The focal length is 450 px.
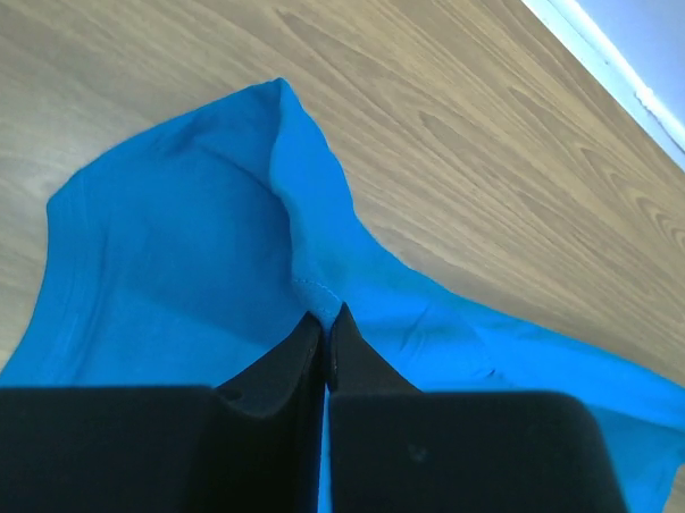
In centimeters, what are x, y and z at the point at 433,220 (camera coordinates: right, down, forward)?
(7.1, -2.8, 34.6)

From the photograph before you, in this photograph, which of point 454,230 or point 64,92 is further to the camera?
point 454,230

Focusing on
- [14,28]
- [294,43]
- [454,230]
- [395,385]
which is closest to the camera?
[395,385]

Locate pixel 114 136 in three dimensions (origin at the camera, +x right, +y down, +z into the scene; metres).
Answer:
(-0.132, -0.069, 0.257)

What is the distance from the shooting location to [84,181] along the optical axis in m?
0.249

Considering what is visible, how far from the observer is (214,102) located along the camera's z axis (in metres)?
0.273

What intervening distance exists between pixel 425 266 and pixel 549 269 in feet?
0.438

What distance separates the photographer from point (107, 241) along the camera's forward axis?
25.4cm

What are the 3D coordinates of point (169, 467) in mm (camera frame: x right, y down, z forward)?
(-12, 15, 31)

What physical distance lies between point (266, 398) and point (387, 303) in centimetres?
22.8

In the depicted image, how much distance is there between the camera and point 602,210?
1.385 ft

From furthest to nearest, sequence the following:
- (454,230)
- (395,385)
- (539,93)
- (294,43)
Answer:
(539,93) > (454,230) > (294,43) > (395,385)

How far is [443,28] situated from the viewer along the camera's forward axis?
34.2cm

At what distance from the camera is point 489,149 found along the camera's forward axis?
0.364 meters

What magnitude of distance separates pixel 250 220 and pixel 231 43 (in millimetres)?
113

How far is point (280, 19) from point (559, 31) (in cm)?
25.7

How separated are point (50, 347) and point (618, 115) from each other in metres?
0.504

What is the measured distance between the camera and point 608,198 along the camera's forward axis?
1.391 feet

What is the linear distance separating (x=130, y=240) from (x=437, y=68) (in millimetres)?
253

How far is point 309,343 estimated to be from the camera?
4.12 inches

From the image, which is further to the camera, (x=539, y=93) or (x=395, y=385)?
(x=539, y=93)

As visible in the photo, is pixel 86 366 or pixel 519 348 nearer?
pixel 86 366

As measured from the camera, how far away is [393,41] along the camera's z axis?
12.79 inches
